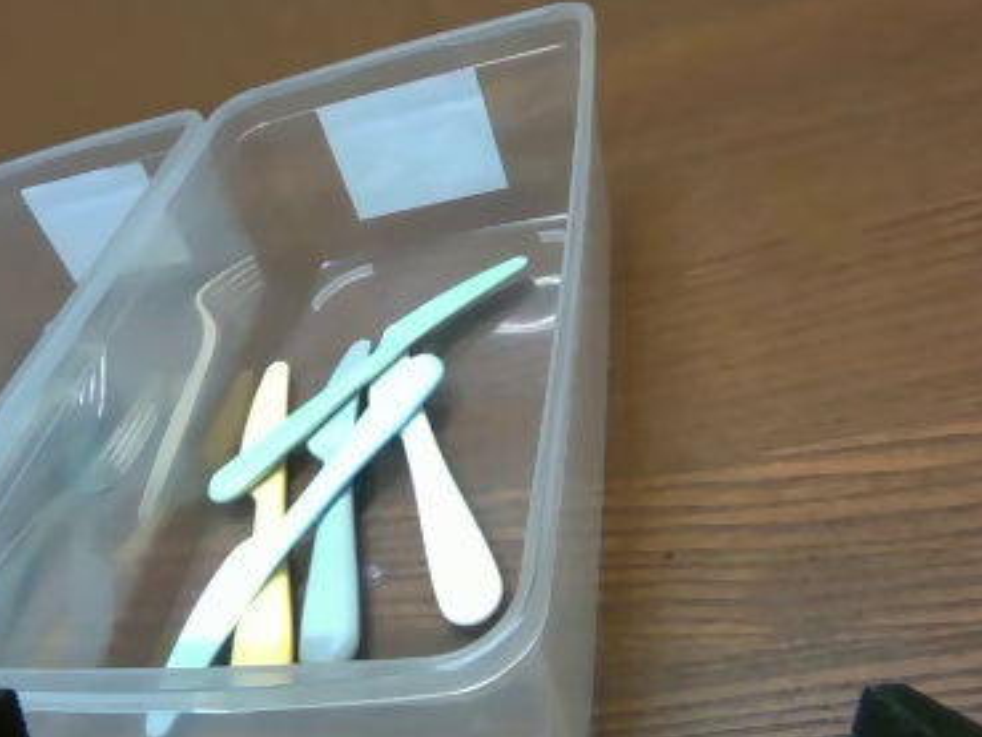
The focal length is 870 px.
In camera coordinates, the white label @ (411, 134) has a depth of forty-two centimetres.
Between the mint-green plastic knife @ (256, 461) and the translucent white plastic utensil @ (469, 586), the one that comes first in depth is the translucent white plastic utensil.
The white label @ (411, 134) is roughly eight centimetres across.
